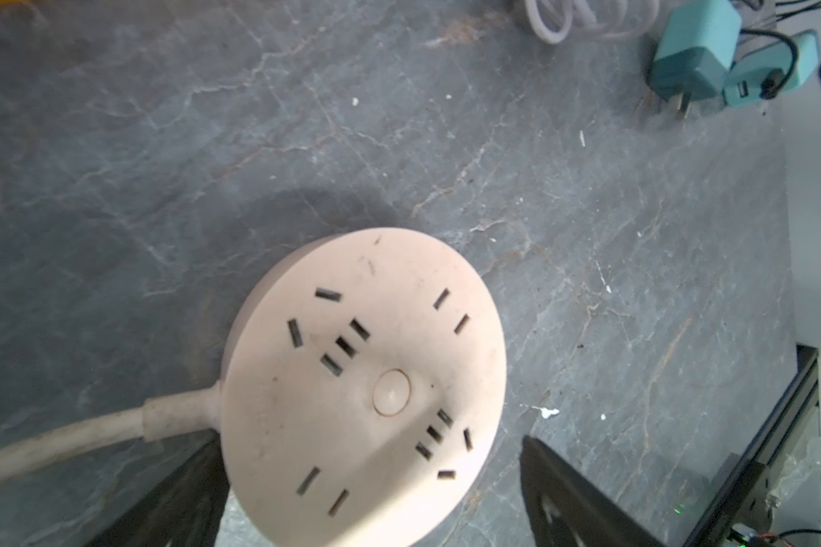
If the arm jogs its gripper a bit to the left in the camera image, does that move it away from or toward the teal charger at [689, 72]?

away from

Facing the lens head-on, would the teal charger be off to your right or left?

left

